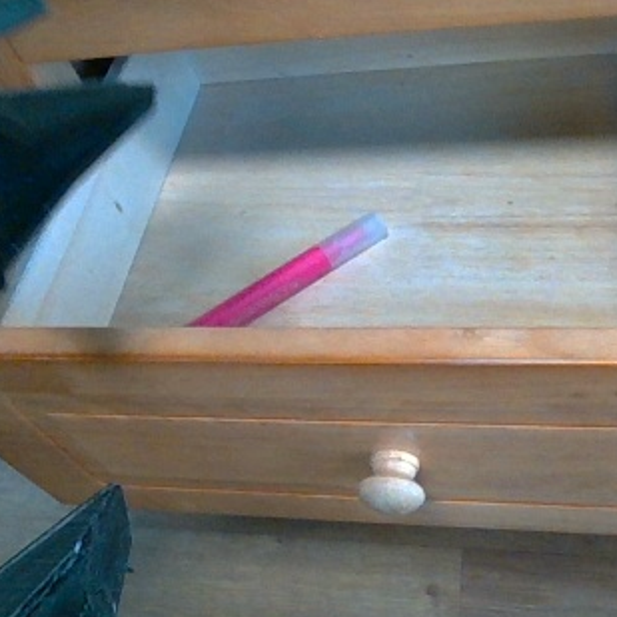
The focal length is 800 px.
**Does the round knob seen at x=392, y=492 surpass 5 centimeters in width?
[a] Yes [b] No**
[b] No

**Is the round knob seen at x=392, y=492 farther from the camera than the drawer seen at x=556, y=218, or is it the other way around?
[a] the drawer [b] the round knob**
[a] the drawer

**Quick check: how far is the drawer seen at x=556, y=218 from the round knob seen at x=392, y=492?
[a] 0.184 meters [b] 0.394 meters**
[a] 0.184 meters

